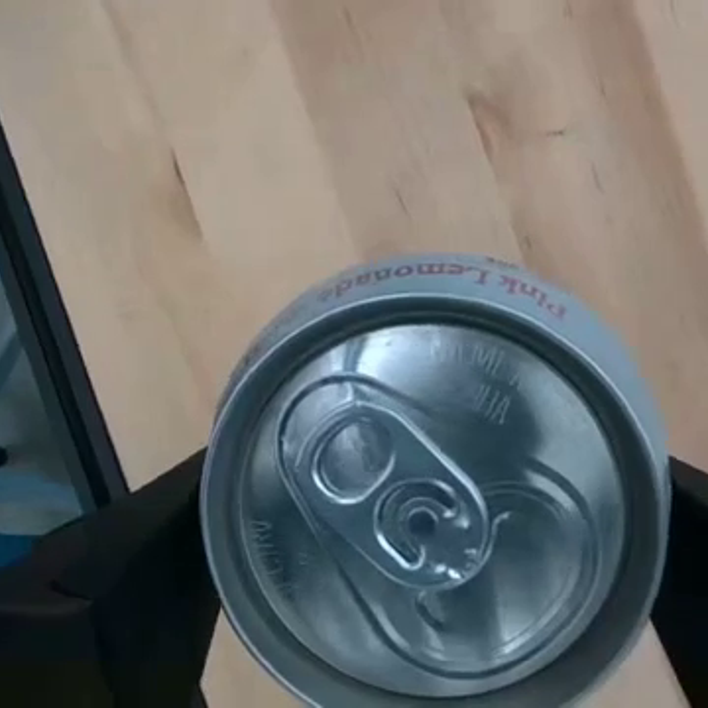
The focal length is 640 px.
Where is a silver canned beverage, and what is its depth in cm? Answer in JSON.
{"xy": [437, 482], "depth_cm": 7.8}
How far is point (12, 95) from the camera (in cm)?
21.4
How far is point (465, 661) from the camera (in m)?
0.08
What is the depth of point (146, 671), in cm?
7.2
